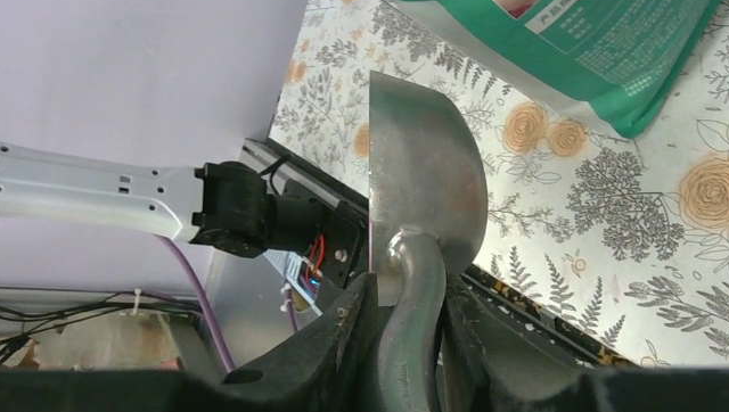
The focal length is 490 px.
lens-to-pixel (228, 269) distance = 82 cm.
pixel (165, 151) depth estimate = 79 cm.
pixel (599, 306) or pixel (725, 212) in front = Pixel (725, 212).
